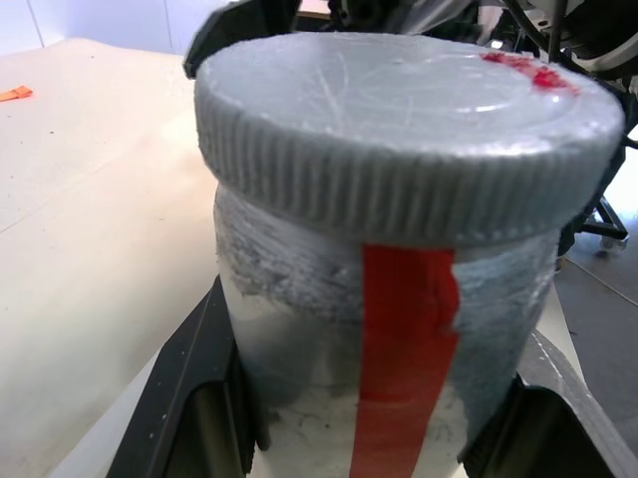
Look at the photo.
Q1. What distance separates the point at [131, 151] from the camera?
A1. 39.4 cm.

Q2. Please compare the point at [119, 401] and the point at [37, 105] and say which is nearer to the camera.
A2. The point at [119, 401].

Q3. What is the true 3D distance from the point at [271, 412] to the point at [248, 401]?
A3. 0.5 cm.

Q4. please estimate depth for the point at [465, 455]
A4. 6.6 cm.

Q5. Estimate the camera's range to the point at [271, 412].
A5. 6.3 cm.

